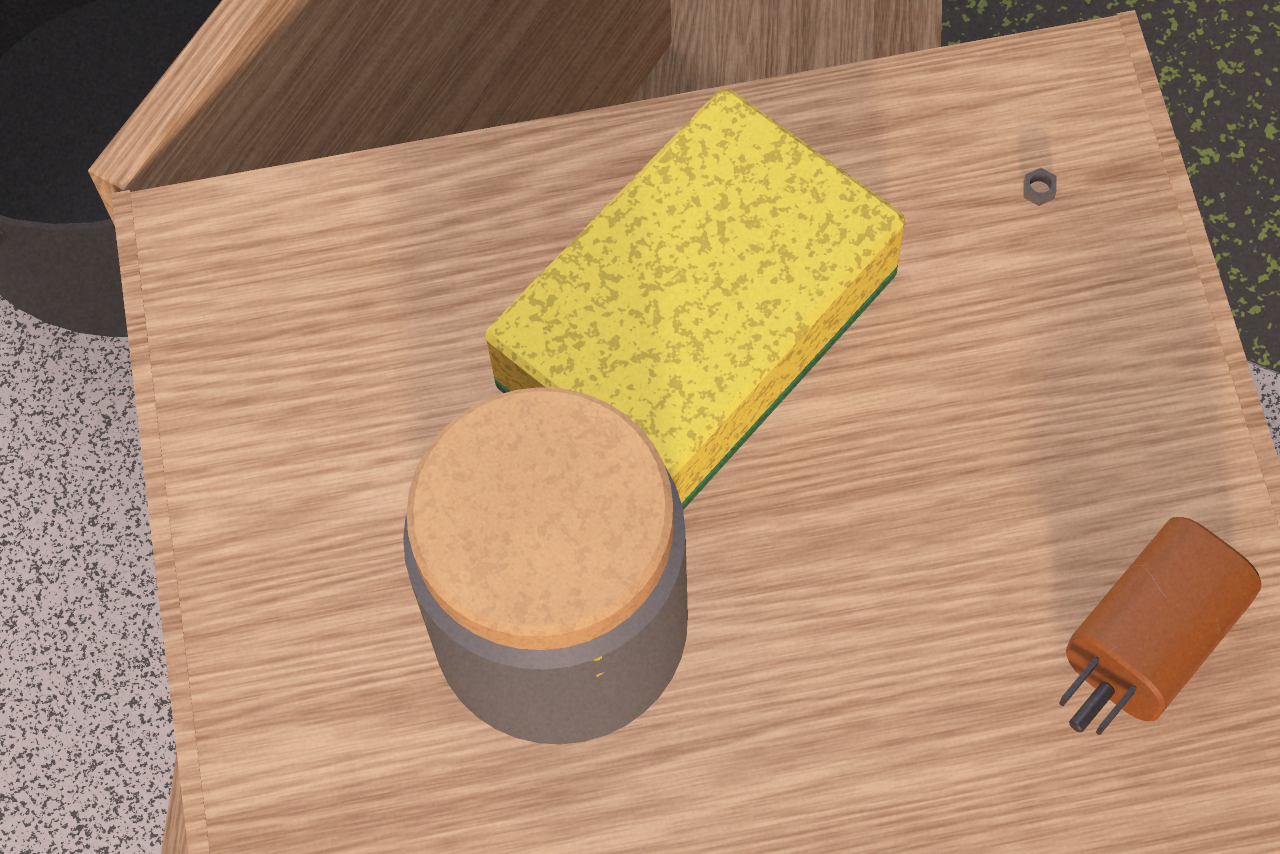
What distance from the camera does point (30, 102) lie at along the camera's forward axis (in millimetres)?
1194

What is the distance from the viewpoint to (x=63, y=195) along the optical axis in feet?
3.849

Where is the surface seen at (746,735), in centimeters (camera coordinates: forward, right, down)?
(68.8, 3.0, 8.8)

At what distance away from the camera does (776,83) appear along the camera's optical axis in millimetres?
772

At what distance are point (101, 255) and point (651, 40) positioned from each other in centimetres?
28.7

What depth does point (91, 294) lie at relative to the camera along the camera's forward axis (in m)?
1.102

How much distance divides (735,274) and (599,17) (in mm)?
408

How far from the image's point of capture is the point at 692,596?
705 mm

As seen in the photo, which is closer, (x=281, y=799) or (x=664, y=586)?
(x=664, y=586)

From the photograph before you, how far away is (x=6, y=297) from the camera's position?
3.773 feet

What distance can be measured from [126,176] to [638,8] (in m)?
0.414

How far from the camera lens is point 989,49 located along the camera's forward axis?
775mm

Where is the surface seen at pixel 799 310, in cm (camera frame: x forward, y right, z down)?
(70.0, 4.6, -3.4)

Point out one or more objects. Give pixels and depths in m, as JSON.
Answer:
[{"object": "plug", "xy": [1159, 623], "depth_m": 0.664}, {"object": "sponge", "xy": [705, 287], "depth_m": 0.704}]

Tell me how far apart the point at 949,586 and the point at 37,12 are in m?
0.682

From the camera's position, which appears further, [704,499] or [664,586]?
[704,499]

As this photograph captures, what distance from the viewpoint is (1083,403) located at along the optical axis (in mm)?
726
